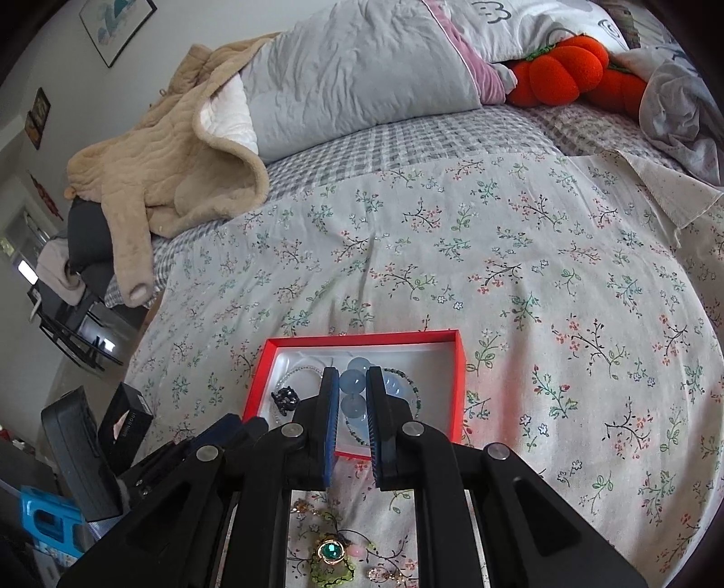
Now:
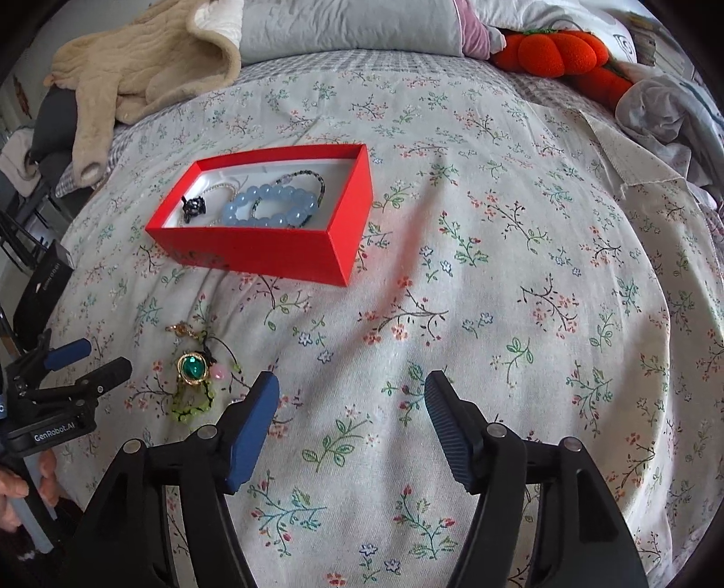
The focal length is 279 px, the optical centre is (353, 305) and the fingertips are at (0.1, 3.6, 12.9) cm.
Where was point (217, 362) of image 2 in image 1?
[352, 543]
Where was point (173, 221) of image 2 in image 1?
[266, 411]
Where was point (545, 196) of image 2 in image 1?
[618, 298]
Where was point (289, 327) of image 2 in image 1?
[413, 509]
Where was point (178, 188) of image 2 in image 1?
[260, 372]
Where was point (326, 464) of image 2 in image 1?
out of view
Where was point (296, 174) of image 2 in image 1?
[390, 363]
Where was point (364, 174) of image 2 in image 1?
[462, 360]
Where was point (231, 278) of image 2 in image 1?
[343, 464]
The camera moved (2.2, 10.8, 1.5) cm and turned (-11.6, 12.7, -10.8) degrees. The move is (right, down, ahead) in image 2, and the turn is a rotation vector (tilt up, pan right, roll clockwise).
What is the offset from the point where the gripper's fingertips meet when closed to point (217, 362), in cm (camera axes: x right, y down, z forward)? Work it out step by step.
Match in image 1: (352, 543)
Lens distortion: too large to triangulate
Depth by eye ≈ 17.6 cm
Right of the camera ≈ -9.5 cm
Down from the camera ≈ 3.9 cm
Offset = (right, down, depth) − fingertips = (-9.5, 3.9, 17.6) − (0.1, 3.6, 12.9) = (-9.6, 0.3, 4.7) cm
Between the fingers? no
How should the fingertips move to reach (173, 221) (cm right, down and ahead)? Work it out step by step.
Match in image 1: (266, 411)
Lens distortion: too large to triangulate
Depth by eye ≈ 21.2 cm
Right of the camera ≈ -16.9 cm
Down from the camera ≈ -7.9 cm
Offset = (right, down, depth) − fingertips = (-16.9, -7.9, 21.2) − (0.1, 3.6, 12.9) = (-17.0, -11.5, 8.3) cm
Between the fingers? no
